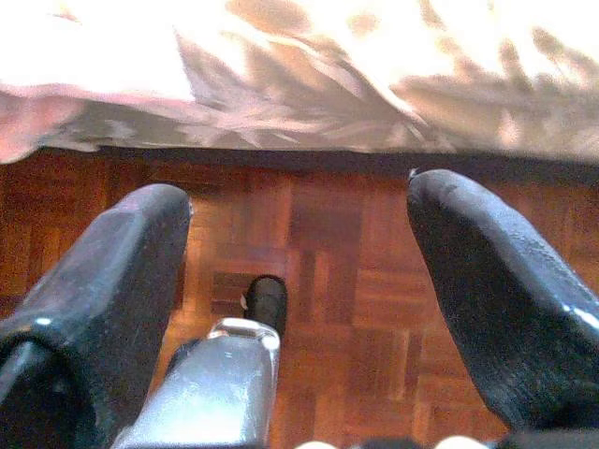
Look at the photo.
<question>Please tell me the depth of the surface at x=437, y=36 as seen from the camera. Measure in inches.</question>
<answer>10.2</answer>
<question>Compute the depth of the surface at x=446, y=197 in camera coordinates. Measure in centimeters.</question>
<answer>8.3</answer>
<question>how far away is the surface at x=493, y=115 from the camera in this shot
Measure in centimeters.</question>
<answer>32.8</answer>
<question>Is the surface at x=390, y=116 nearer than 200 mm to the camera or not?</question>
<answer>nope</answer>
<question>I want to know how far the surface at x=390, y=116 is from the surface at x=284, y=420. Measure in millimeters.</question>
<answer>603</answer>
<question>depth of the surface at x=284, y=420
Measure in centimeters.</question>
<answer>69.7</answer>
